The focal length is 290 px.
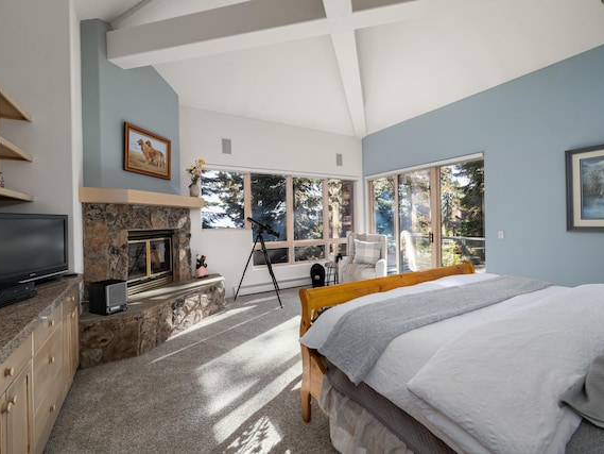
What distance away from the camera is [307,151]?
5.34m

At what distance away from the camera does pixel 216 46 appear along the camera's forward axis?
9.63ft

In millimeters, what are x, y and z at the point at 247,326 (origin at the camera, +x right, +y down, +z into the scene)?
(-605, 1124, 3337)

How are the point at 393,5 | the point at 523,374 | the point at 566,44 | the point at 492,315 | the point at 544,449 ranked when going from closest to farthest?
the point at 544,449
the point at 523,374
the point at 492,315
the point at 393,5
the point at 566,44

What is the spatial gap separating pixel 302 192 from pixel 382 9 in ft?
10.7

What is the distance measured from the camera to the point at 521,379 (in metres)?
0.87

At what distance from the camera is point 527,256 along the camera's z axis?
3.42m

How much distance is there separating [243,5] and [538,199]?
3731 mm

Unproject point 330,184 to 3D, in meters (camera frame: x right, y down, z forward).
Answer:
(0.57, -0.83, 5.77)

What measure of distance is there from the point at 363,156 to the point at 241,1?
355cm

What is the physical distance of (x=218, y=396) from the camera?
6.76 feet

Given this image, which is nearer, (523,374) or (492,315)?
(523,374)

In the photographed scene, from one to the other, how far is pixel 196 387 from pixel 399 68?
433 centimetres

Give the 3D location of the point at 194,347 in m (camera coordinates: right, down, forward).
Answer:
(-1.02, 1.15, 2.85)

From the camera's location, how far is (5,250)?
1.86 m

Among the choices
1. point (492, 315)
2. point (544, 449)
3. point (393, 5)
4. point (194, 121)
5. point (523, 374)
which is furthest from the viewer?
point (194, 121)

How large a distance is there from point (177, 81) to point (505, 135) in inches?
167

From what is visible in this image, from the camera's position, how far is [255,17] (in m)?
2.72

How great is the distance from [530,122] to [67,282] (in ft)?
15.7

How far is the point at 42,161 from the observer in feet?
8.36

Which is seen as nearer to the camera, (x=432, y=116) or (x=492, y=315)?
(x=492, y=315)

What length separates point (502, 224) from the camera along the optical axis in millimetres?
3652

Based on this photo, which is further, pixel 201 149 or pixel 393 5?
pixel 201 149
